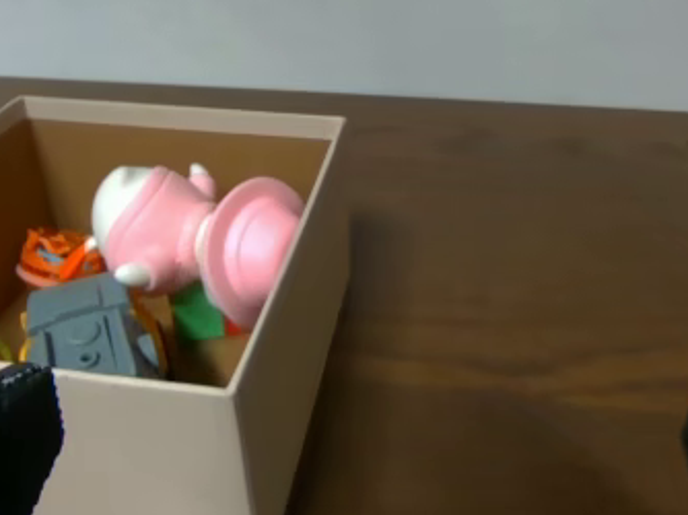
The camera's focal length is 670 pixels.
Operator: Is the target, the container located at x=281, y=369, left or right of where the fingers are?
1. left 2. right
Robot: 1.
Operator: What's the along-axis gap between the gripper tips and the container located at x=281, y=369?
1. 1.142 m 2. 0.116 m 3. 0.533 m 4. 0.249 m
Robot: 2.
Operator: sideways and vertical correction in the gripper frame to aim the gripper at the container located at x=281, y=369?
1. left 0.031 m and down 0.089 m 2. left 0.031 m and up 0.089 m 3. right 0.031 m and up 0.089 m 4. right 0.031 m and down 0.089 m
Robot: 1.
